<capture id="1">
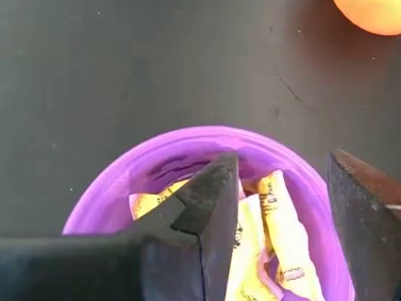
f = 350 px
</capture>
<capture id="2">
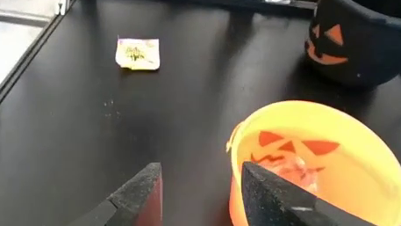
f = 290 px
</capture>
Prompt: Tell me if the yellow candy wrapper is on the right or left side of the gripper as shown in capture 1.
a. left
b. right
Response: b.

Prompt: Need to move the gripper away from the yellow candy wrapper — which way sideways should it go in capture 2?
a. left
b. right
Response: b.

